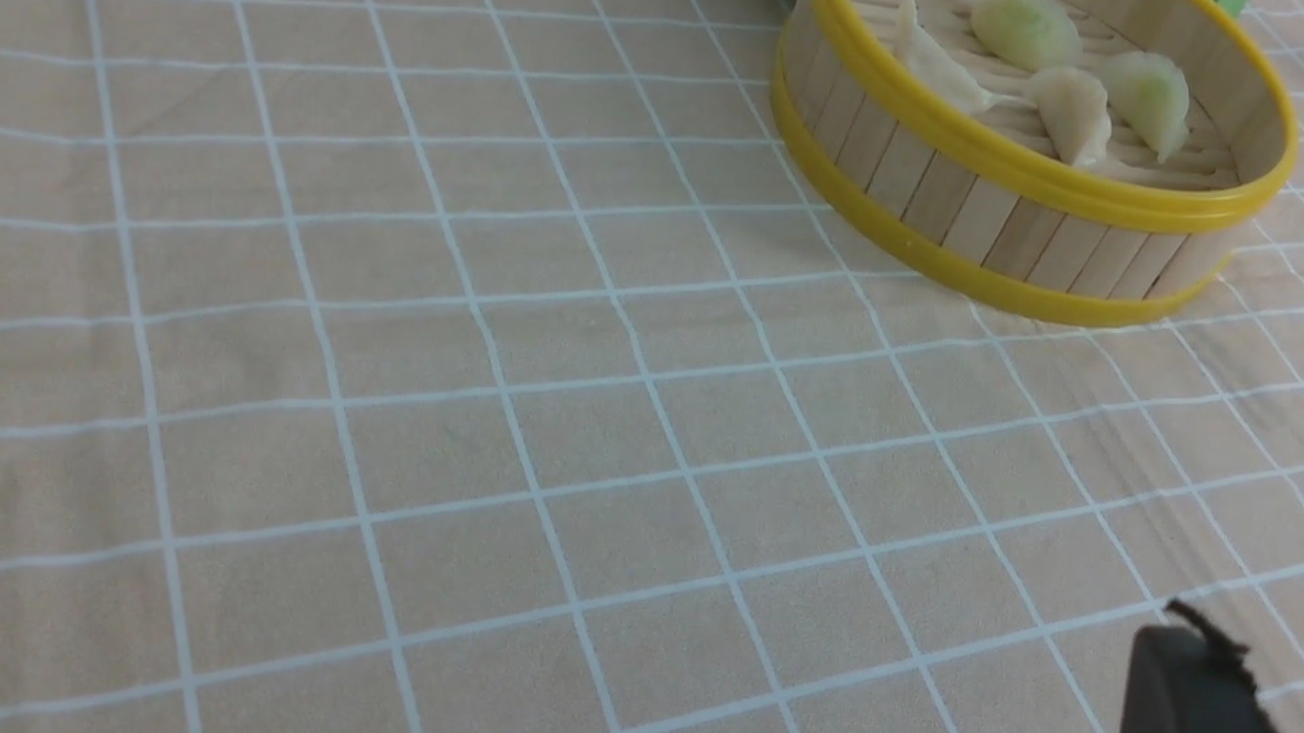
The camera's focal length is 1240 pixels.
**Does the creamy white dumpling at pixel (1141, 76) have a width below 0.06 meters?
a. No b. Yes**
b

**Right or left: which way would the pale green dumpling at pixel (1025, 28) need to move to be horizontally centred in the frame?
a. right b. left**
b

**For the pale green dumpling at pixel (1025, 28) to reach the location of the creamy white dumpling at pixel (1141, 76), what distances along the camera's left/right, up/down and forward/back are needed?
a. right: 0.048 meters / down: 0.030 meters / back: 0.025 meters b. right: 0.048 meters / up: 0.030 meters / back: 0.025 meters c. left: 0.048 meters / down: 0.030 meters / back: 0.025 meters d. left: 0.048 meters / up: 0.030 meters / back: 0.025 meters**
a

